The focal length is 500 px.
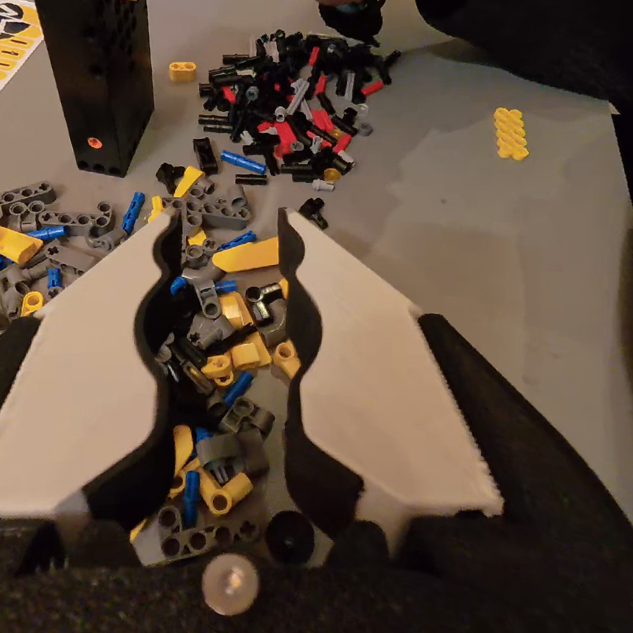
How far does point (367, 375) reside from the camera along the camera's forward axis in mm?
86

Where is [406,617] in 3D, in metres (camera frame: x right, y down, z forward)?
(0.008, 0.029, 0.055)

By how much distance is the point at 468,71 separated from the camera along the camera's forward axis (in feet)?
1.064

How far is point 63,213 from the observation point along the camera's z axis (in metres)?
0.204

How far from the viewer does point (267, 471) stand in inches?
7.15

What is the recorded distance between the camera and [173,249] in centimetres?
11.9

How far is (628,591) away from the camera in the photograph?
65 mm

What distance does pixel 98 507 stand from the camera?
64 mm

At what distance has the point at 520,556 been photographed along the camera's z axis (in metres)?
0.066

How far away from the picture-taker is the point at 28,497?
2.41 inches
